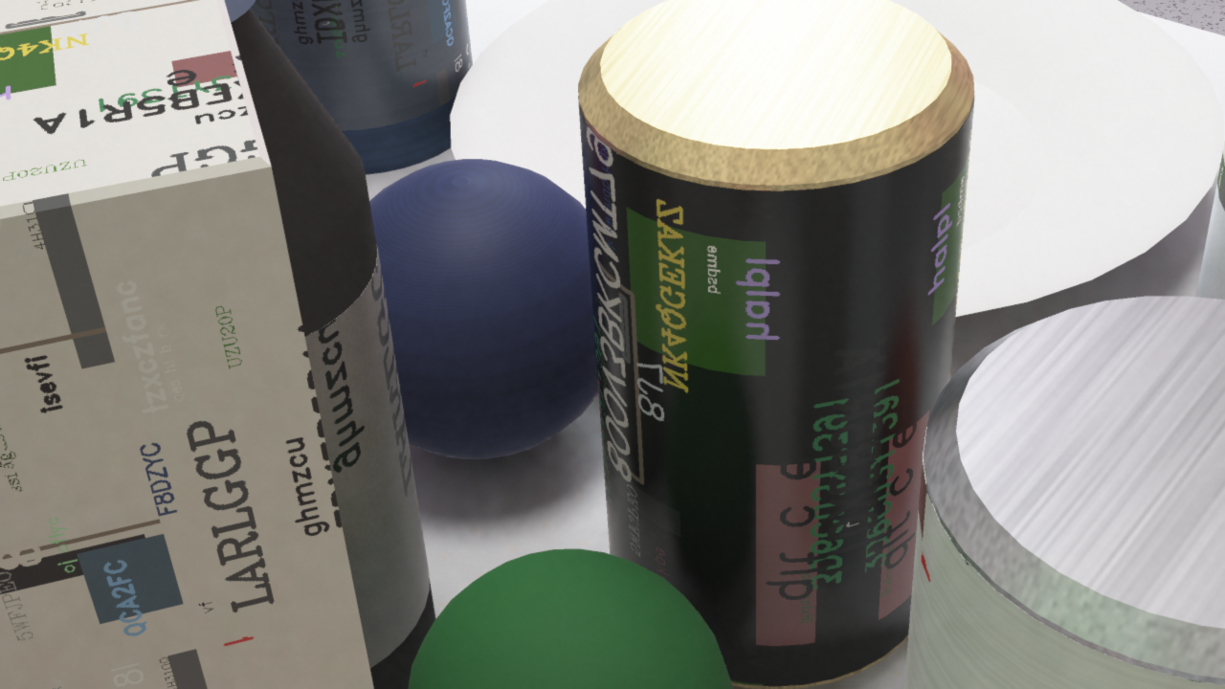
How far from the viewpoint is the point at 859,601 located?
0.323 m

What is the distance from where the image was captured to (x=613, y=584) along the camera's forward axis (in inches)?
11.27

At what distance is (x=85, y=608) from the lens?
17.9 cm

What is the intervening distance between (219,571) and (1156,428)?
0.400 ft

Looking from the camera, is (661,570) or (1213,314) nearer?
(1213,314)

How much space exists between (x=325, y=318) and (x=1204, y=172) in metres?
0.256

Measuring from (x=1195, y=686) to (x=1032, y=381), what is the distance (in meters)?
0.051

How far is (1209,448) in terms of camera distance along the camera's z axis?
22.3 cm

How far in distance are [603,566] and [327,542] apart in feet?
0.367

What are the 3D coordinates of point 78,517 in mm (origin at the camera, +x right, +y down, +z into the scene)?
(-53, 17, 172)

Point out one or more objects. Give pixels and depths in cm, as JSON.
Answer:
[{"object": "can", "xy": [774, 311], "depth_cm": 27.8}]

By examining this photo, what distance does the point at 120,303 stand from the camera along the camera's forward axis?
0.160 metres

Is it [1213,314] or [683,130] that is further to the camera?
[683,130]

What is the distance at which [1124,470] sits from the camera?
0.724 feet

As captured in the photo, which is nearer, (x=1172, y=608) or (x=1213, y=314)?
(x=1172, y=608)

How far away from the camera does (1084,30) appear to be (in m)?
0.514

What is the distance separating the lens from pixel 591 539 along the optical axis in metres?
0.374

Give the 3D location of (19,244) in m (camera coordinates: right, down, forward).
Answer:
(-0.053, -0.009, 0.153)
